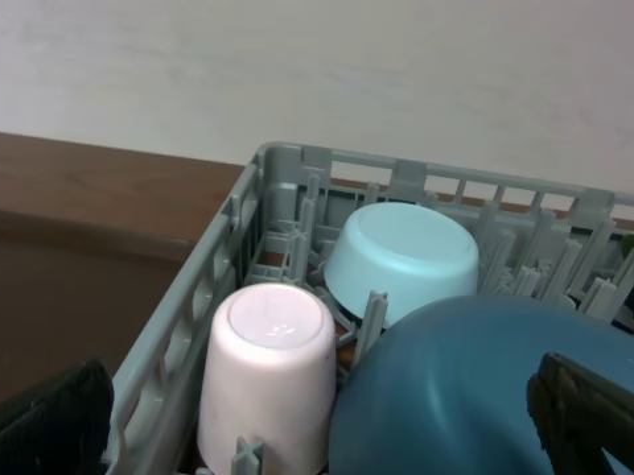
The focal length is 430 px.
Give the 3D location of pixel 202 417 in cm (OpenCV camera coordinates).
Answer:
(-5.6, 8.9, 21.0)

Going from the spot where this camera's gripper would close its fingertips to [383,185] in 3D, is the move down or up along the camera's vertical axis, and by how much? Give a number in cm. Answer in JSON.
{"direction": "up", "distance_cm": 8.8}

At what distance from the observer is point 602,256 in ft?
1.370

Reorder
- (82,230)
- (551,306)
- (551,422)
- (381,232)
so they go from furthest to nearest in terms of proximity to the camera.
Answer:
(82,230)
(381,232)
(551,306)
(551,422)

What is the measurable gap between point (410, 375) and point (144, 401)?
119mm

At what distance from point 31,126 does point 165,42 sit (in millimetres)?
246

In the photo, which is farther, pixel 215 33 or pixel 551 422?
pixel 215 33

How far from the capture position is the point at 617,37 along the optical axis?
1.684 ft

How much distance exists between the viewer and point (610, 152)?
58.0cm

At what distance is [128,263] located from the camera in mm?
389

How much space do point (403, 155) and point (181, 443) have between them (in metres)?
0.476

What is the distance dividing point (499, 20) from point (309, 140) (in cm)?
27.6

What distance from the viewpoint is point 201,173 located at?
57.9cm

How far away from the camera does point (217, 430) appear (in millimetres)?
199

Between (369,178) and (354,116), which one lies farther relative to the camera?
(354,116)

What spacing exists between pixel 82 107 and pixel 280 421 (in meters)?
0.576

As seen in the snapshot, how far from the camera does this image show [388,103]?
0.566 metres

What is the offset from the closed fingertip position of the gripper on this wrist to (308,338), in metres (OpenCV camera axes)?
(-0.003, 0.010, 0.094)

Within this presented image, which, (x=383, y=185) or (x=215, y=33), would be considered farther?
(x=215, y=33)

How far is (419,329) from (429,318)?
1.0 cm

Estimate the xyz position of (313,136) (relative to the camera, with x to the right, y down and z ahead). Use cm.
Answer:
(-0.4, -14.0, 59.4)

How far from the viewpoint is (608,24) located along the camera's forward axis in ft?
1.664

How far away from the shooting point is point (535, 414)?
0.094 metres

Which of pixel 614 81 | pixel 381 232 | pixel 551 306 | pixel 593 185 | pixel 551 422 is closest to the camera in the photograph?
pixel 551 422

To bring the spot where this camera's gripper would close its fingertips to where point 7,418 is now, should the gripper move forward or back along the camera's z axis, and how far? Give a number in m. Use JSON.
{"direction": "back", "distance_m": 0.027}

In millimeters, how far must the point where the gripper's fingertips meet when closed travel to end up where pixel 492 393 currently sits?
104

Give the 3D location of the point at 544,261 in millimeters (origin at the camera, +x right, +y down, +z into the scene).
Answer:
(234, 25, 440)
